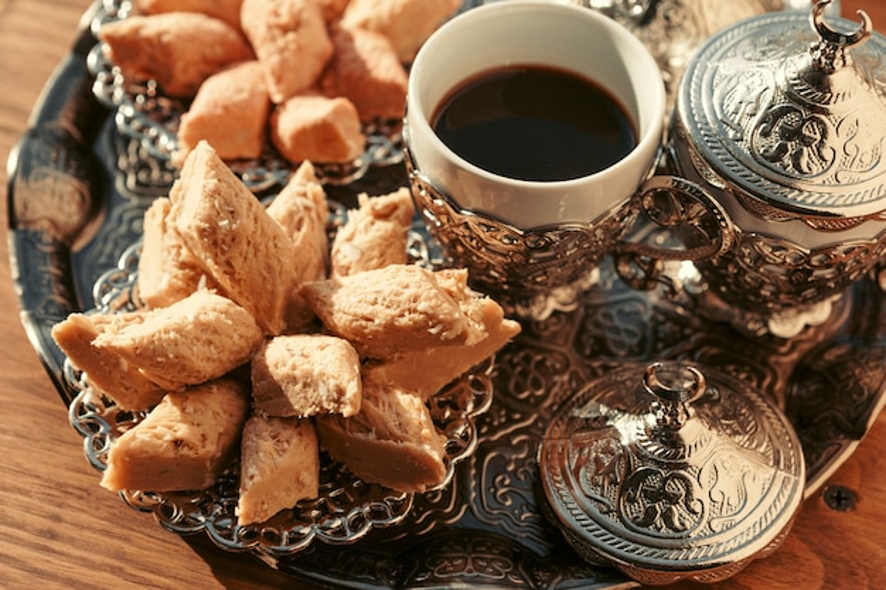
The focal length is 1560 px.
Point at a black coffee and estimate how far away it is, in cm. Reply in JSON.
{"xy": [534, 123], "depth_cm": 40.6}
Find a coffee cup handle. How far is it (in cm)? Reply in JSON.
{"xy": [680, 225], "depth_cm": 40.1}
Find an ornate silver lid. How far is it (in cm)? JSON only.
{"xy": [672, 473], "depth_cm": 37.3}
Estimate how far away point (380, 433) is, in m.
0.360
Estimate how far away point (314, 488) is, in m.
0.366
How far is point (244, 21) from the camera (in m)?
0.450
